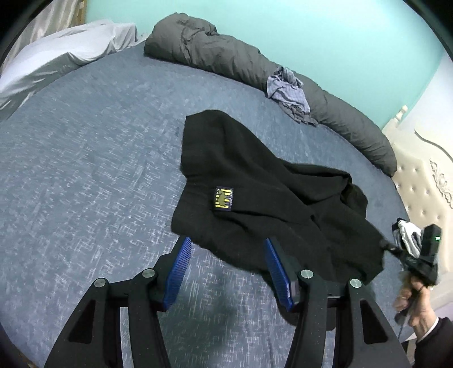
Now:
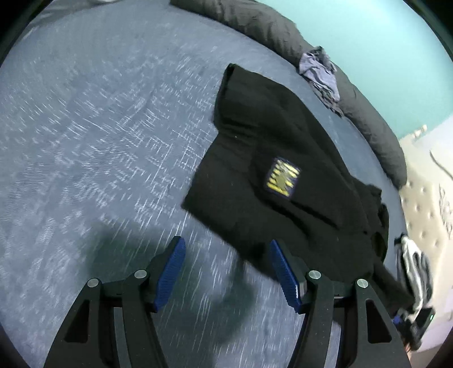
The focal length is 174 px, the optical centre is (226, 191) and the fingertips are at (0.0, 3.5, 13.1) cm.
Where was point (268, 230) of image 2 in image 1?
[230, 239]
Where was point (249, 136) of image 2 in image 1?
[201, 180]
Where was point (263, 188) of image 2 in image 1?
[214, 209]
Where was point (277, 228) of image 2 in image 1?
[234, 235]
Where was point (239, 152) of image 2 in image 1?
[199, 193]
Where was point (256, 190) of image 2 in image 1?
[213, 212]
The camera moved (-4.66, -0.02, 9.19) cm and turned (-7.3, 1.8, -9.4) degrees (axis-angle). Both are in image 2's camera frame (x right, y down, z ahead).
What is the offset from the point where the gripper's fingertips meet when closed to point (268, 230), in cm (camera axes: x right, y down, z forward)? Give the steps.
Same point in image 1: (230, 239)
Lens distortion: small
Corrected for the turn = (230, 239) rotated by (7.3, -1.8, 9.4) degrees = (219, 216)
Disparity in x = 219 - 268 = -49 px
Pixels from centre = 219 - 226 = -7 px
Depth = (focal length * move right - pixels from centre * move ahead) / disparity = (174 * (-4.66) - (-7) * 9.19) / (-49) = (-810.84 - (-64.33)) / (-49) = -746.51 / (-49) = 15.2 cm
Right of the camera ~ 3.8 cm
Down from the camera ~ 3.5 cm
From the fingertips = (right, down, depth) - fingertips = (3.8, 3.5, 15.2) - (0.0, 3.5, 13.1) = (3.8, 0.0, 2.1) cm
Would closing now pinch that exact spot? no
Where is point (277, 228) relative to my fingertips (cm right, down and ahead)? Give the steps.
Same point in image 1: (234, 235)
Lens distortion: small
Corrected for the turn = (234, 235) rotated by (7.3, -1.8, 9.4) degrees = (223, 212)
Disparity in x = 223 - 277 = -54 px
Pixels from centre = 223 - 226 = -3 px
Depth = (focal length * move right - pixels from centre * move ahead) / disparity = (174 * (-4.66) - (-3) * 9.19) / (-54) = (-810.84 - (-27.57)) / (-54) = -783.27 / (-54) = 14.5 cm
Right of the camera ~ 4.4 cm
Down from the camera ~ 3.2 cm
From the fingertips = (right, down, depth) - fingertips = (4.4, 3.2, 14.5) - (0.0, 3.5, 13.1) = (4.4, -0.3, 1.4) cm
Would closing now pinch that exact spot? maybe
